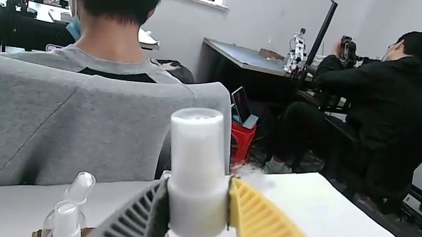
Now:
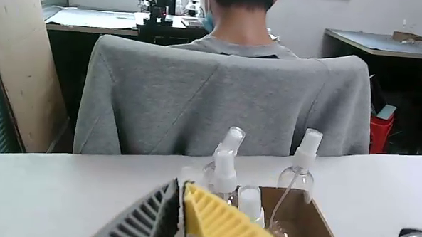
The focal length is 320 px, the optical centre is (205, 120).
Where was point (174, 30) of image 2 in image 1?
[39, 23]
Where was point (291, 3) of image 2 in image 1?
[173, 9]
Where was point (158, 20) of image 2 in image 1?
[17, 9]
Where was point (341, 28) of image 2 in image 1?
[217, 39]
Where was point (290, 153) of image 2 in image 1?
[155, 177]
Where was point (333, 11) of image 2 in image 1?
[211, 22]
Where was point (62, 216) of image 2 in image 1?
out of view
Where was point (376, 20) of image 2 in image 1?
[247, 36]
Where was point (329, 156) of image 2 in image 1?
hidden
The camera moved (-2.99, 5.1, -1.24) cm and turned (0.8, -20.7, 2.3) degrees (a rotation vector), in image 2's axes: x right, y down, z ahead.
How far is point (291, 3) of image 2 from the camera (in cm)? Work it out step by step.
Match in image 1: (173, 9)
Lens distortion: small
Corrected for the turn = (173, 9) rotated by (-0.8, 20.7, -2.3) degrees = (286, 10)
Shift in y = 10 − 3 = 7 px, too small to triangulate
Depth ≈ 250.6 cm
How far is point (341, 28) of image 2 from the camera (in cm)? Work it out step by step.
Match in image 1: (217, 39)
Lens distortion: small
Corrected for the turn = (217, 39) rotated by (-0.8, 20.7, -2.3) degrees = (336, 34)
Shift in y = 34 − 28 = 6 px, too small to triangulate
Depth ≈ 258.7 cm
